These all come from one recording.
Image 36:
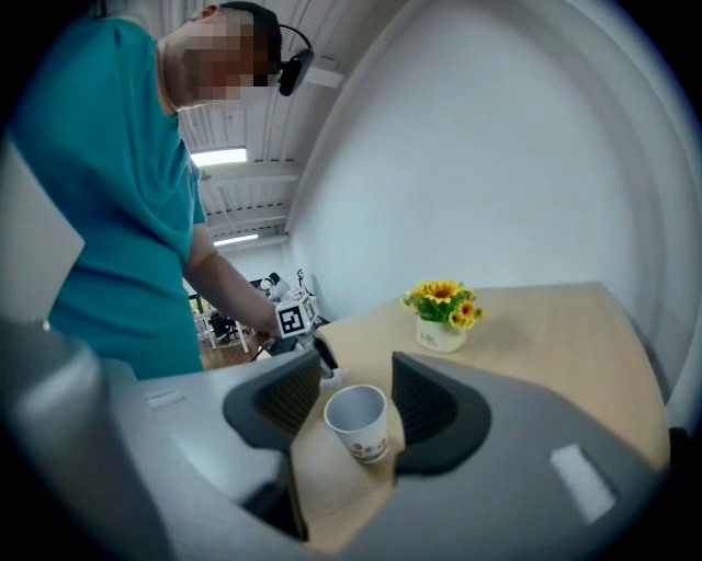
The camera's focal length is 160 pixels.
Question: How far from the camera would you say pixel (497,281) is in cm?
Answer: roughly 61 cm

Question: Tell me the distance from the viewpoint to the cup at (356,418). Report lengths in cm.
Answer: roughly 17 cm

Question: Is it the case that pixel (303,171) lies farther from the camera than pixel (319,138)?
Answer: yes

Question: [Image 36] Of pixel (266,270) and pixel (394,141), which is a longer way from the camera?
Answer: pixel (266,270)

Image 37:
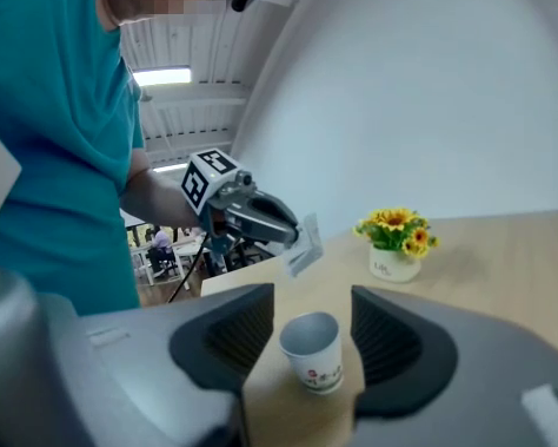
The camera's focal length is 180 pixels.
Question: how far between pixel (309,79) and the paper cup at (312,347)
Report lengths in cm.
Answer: roughly 160 cm

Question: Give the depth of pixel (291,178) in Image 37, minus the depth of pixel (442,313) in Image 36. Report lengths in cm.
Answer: 155 cm

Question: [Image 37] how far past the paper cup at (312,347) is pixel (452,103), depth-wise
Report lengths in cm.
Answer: roughly 20 cm

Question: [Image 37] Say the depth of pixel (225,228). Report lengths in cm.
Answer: roughly 27 cm

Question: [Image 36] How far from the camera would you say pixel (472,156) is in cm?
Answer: roughly 55 cm

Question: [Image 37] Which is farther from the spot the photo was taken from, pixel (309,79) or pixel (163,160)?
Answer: pixel (163,160)

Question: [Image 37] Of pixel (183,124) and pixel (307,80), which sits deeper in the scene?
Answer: pixel (183,124)

